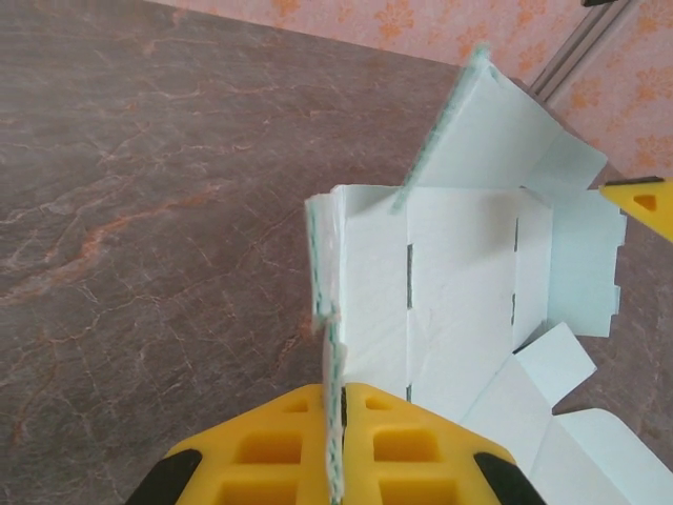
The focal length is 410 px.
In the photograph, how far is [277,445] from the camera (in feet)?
0.231

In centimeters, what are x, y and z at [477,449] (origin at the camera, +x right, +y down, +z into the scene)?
(2.2, 3.0, 6.3)

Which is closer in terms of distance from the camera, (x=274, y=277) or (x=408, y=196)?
(x=408, y=196)

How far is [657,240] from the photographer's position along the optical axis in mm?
473

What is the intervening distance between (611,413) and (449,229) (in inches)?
8.15

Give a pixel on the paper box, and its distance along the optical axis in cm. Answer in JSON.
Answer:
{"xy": [463, 274], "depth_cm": 16.0}

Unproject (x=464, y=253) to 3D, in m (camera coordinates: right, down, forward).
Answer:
(0.051, 0.000, 0.158)

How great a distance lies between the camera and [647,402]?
0.283 metres

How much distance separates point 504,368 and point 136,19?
0.384m

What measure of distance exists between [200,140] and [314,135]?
0.097 metres

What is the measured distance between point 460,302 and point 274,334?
0.307 ft

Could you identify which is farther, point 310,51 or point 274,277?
point 310,51

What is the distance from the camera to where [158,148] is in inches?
10.14

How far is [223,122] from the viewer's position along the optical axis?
0.300m

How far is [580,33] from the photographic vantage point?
0.636m

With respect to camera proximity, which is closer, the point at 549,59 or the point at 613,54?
the point at 613,54

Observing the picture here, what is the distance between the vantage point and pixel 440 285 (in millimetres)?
143

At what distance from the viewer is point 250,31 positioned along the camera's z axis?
41.2 cm
